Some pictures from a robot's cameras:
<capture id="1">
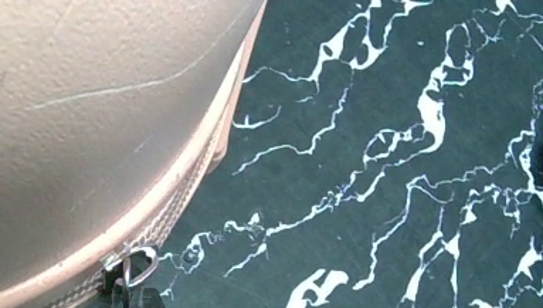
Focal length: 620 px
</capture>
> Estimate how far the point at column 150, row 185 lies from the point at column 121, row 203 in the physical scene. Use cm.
0.7 centimeters
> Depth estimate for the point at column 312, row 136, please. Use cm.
31.1 centimeters
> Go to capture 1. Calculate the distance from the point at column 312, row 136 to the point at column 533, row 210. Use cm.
12.4 centimeters
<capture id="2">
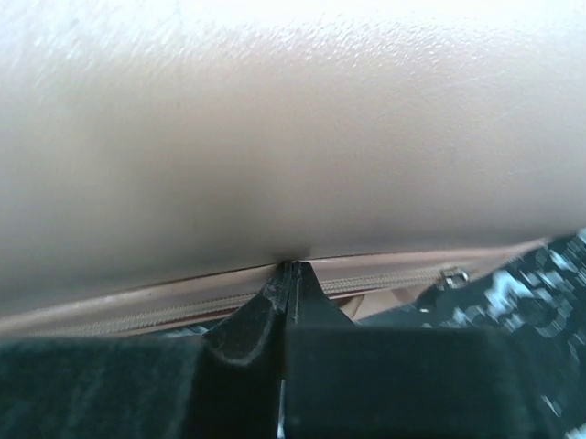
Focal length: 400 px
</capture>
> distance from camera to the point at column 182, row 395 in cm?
3.3 centimeters
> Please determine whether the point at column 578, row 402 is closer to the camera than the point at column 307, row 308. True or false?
False
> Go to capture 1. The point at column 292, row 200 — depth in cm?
29.3 centimeters
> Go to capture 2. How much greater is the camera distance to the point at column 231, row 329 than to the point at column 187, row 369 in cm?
5.0 centimeters
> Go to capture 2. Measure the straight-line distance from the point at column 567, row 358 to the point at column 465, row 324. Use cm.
9.3 centimeters
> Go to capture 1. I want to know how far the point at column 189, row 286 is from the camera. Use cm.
25.7 centimeters
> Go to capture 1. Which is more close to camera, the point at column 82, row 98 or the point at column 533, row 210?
The point at column 82, row 98
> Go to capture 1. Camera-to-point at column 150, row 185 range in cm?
11.4 centimeters
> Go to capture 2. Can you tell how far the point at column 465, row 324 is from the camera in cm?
29.7 centimeters
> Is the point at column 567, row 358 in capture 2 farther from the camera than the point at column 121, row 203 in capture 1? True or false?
True
